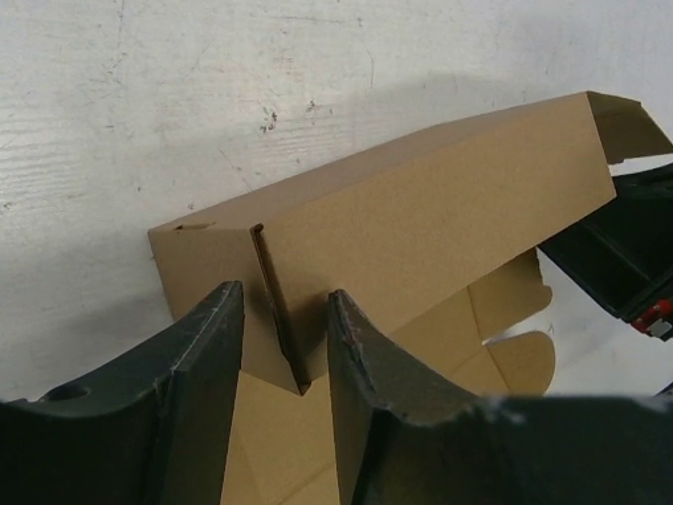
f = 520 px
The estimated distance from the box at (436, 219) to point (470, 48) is 19.6 cm.
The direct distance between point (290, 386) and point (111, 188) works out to 10.8 cm.
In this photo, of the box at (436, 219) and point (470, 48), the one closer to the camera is the box at (436, 219).
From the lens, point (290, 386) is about 15.3 cm away.
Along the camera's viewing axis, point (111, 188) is 19.8 cm out.
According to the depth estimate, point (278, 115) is 24.3 cm from the camera.
